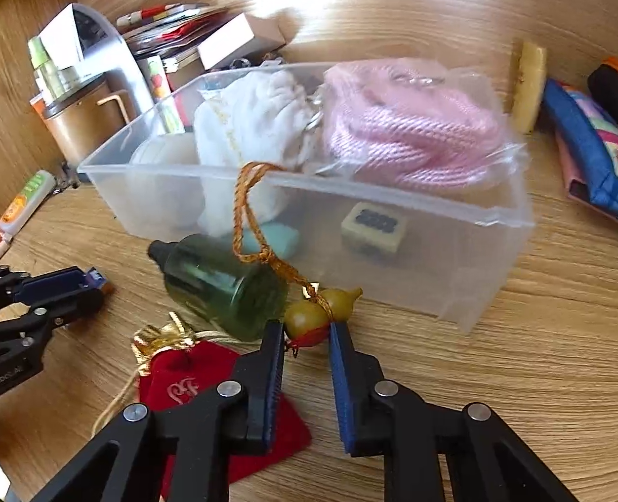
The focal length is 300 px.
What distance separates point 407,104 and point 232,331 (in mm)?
130

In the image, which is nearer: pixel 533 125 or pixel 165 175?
pixel 165 175

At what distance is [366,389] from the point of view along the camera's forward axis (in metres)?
0.079

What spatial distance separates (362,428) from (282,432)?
60mm

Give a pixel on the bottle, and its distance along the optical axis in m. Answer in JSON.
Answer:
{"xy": [222, 286], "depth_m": 0.125}

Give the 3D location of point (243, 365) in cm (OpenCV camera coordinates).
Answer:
(-2.0, 3.6, 8.9)

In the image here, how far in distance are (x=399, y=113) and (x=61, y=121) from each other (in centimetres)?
34.1

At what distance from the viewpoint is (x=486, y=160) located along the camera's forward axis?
3.84 inches

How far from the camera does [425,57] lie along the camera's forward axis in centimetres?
27.4

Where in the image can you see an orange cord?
[249,214]

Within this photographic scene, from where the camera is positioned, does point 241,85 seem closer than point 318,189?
No

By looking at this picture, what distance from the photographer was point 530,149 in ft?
0.766

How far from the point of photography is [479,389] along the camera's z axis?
4.55 inches

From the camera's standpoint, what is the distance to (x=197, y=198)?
0.137 m

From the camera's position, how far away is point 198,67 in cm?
29.2

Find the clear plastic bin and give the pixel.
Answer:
(481,224)

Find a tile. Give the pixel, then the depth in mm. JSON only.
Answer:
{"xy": [375, 227], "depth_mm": 108}

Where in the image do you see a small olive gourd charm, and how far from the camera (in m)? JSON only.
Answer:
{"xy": [315, 315], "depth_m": 0.119}

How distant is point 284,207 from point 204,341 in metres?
0.075

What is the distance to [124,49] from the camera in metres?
0.227

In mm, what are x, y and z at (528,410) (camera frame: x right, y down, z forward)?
(105, 75, 102)

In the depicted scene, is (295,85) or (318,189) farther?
(295,85)
